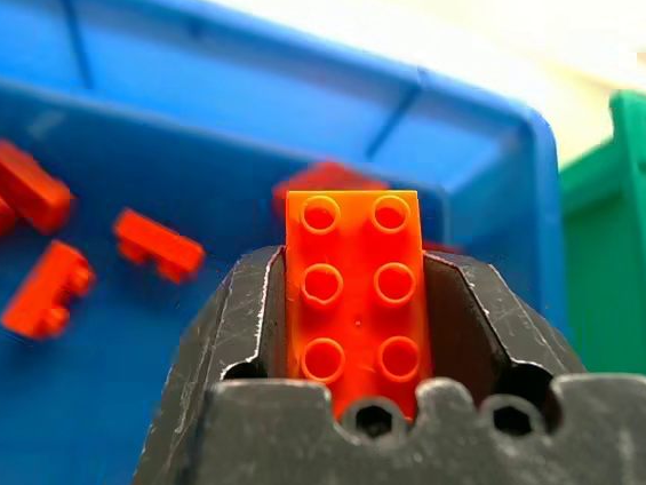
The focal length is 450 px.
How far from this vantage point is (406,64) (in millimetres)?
173

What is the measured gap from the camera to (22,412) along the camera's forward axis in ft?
0.503

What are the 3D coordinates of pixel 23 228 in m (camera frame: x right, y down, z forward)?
(-0.118, -0.006, 0.175)

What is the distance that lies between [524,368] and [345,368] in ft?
0.113

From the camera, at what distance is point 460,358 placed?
0.234 ft

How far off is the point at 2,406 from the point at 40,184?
0.080 metres

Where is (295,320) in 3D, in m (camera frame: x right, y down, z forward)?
(-0.005, 0.015, 0.088)

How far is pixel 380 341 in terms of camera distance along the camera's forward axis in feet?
0.284

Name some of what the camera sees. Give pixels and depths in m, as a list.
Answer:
- orange brick (357,289): 0.089 m

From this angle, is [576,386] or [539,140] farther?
[539,140]

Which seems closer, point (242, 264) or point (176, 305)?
point (242, 264)

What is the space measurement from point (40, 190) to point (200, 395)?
146 mm

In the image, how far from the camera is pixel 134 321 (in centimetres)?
17.4

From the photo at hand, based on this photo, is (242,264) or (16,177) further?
(16,177)

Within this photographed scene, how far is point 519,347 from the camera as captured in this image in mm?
62

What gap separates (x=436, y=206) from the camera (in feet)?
0.752

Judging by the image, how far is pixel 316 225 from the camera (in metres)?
0.095

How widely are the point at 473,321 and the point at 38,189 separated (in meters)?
0.164
